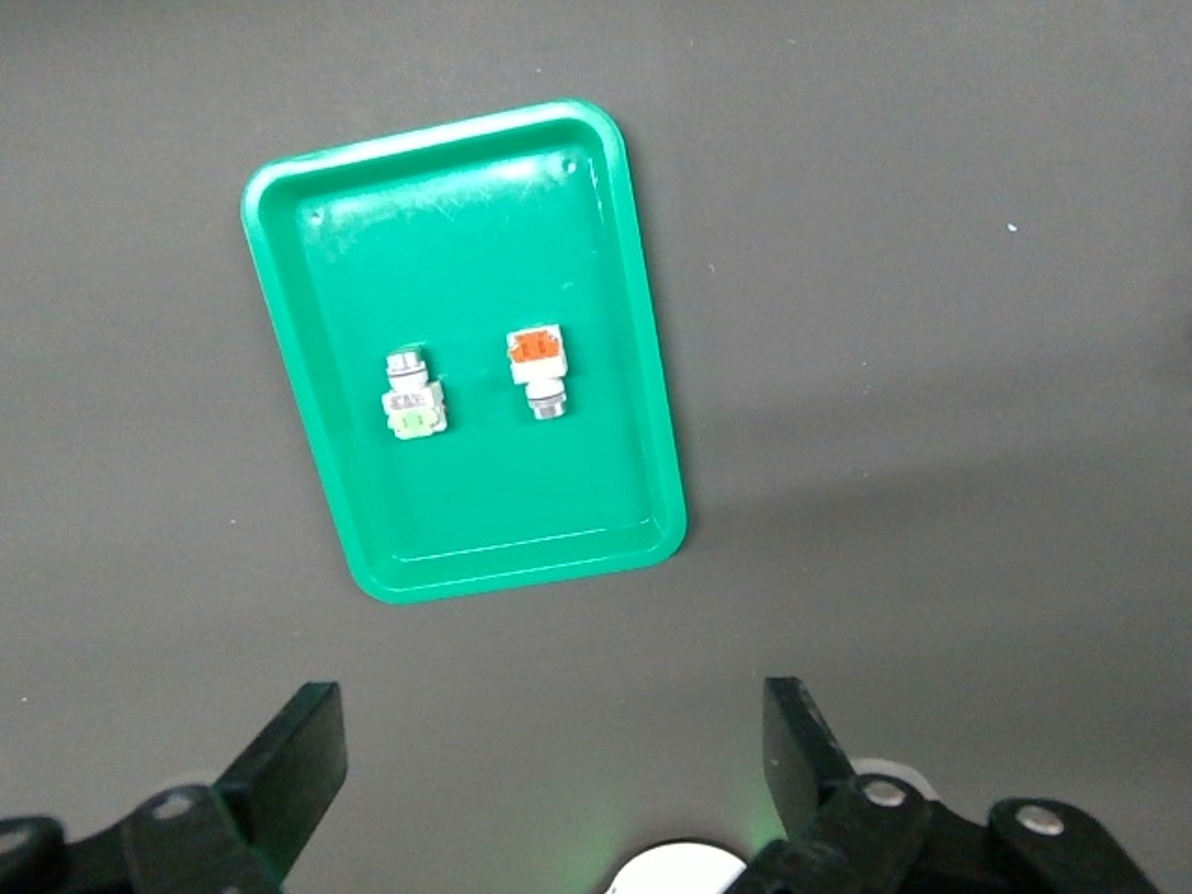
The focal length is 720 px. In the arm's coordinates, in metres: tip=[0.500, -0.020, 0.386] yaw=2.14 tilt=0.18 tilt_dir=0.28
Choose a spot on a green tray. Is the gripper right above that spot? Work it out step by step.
Green tray: at (449, 237)
Going straight down, the gripper lands at: (613, 404)
Offset right in the picture ≈ -0.115 m
Offset up in the picture ≈ 0.123 m
Picture right, in the arm's axes = (cos(yaw), sin(yaw)) = (cos(2.14), sin(2.14)) = (-0.539, 0.842)
Picture up, in the arm's axes = (-sin(yaw), cos(yaw)) = (-0.842, -0.539)
Move = offset right × picture right + offset up × picture up = -0.115 × (-0.539, 0.842) + 0.123 × (-0.842, -0.539) = (-0.042, -0.163) m
Target = tip + move = (0.500, -0.020) + (-0.042, -0.163) = (0.458, -0.183) m
Distance to move = √((-0.042)² + (-0.163)²) = 0.168 m
Lined up (within 0.02 m)? 0.168 ≥ 0.02, so no
